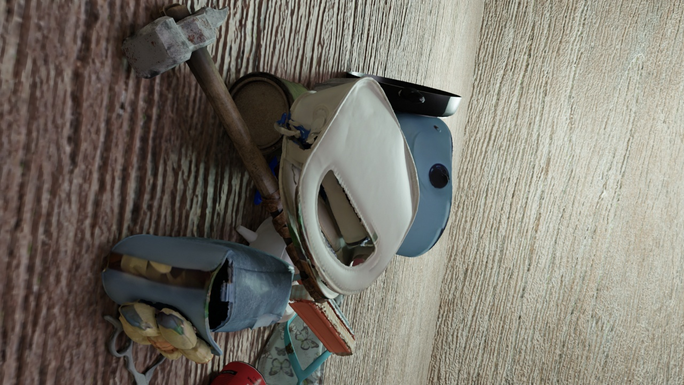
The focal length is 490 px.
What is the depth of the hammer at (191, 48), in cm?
47.5
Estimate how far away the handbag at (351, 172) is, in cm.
49.8
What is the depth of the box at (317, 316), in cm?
63.6
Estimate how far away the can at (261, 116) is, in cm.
55.4
